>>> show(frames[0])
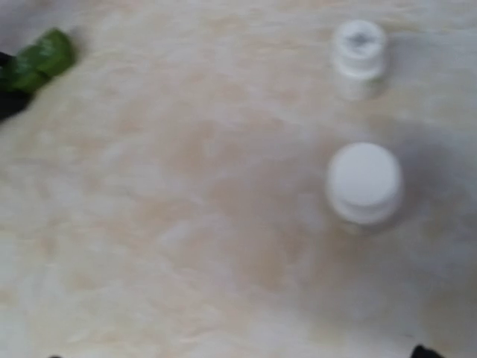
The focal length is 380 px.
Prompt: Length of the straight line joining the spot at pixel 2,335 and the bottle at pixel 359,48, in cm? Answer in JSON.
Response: {"value_cm": 31.3}

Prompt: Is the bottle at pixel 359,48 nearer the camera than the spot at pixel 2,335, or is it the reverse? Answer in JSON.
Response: {"value": "bottle at pixel 359,48"}

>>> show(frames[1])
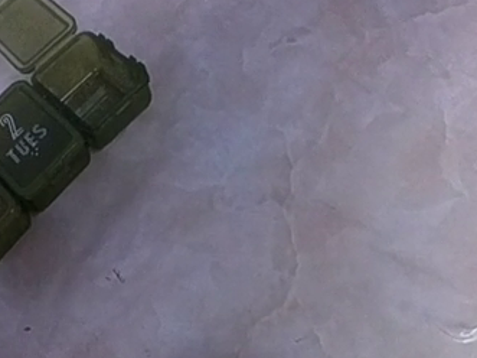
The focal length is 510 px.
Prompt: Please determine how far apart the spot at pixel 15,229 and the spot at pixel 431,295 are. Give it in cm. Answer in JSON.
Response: {"value_cm": 13.5}

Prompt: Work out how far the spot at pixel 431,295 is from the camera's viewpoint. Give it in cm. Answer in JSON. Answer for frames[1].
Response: {"value_cm": 14.9}

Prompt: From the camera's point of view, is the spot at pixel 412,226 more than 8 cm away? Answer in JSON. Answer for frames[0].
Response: {"value": true}

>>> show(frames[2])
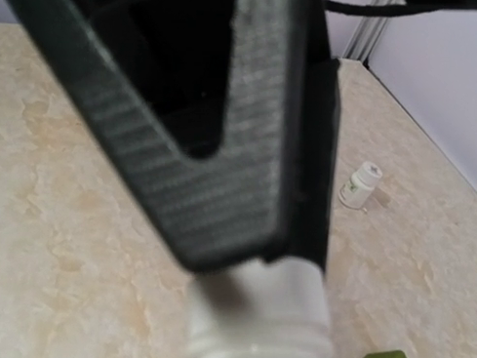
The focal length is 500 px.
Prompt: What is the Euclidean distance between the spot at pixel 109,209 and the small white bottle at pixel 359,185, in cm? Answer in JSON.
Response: {"value_cm": 26.5}

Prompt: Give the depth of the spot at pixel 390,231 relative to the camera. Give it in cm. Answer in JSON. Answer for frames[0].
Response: {"value_cm": 20.0}

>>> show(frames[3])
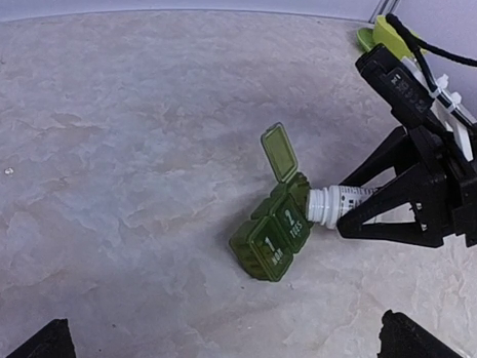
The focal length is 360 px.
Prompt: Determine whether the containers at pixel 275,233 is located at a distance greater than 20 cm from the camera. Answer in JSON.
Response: {"value": true}

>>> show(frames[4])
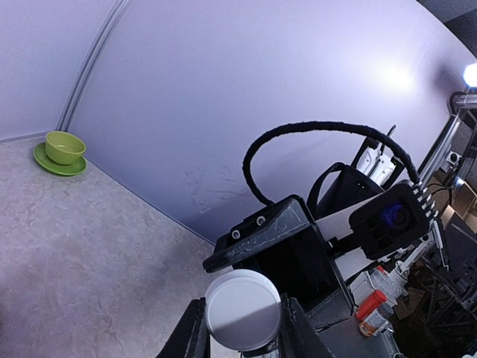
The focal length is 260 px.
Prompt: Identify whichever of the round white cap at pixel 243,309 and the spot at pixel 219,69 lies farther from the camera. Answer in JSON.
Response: {"value": "spot at pixel 219,69"}

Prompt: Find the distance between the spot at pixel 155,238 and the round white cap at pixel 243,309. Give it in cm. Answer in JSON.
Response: {"value_cm": 51.6}

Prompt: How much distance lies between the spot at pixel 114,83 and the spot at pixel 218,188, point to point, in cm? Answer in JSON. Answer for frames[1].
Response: {"value_cm": 5.0}

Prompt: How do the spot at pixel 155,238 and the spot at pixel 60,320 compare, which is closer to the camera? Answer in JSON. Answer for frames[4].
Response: {"value": "spot at pixel 60,320"}

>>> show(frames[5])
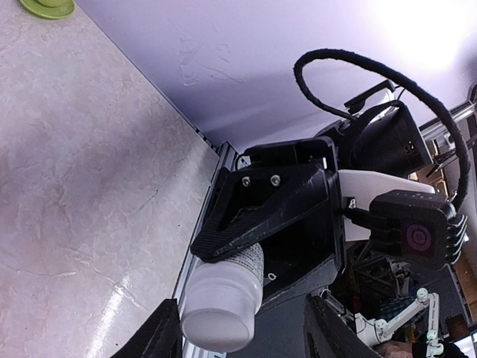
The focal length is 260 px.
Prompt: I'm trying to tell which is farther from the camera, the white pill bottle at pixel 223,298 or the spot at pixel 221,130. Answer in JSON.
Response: {"value": "spot at pixel 221,130"}

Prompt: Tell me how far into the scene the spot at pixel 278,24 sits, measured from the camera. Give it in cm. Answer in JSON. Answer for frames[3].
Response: {"value_cm": 54.7}

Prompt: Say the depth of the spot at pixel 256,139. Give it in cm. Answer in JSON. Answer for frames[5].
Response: {"value_cm": 72.9}

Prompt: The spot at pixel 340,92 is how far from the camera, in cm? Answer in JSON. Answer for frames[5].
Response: {"value_cm": 61.4}

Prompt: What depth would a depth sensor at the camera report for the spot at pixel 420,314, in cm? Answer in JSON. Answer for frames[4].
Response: {"value_cm": 252.2}

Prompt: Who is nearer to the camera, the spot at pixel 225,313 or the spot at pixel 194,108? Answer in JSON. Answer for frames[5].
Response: {"value": "spot at pixel 225,313"}

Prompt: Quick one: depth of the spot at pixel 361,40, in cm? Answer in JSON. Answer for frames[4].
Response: {"value_cm": 59.1}

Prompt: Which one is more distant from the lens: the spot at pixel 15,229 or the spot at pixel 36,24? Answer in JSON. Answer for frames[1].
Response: {"value": "spot at pixel 36,24"}

